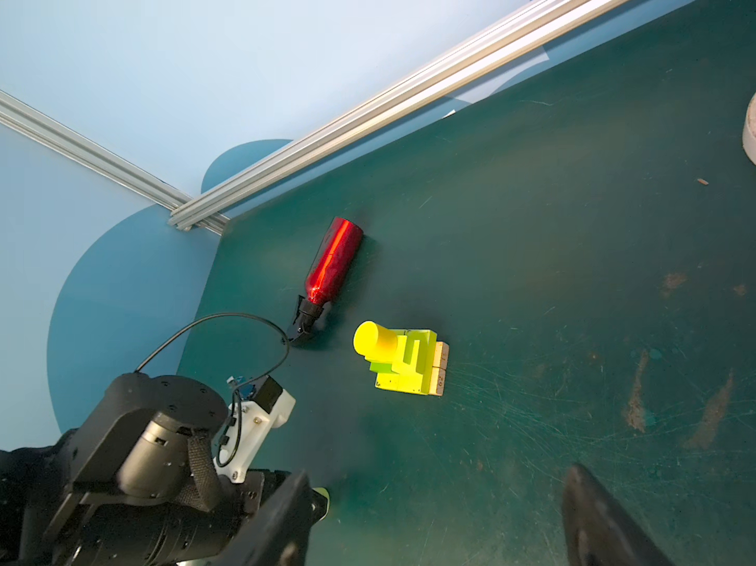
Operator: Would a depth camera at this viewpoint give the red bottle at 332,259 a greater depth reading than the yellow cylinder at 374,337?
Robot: yes
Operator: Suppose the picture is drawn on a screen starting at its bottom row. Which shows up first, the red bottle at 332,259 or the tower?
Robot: the tower
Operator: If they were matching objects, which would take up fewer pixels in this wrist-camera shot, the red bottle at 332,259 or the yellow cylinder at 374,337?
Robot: the red bottle
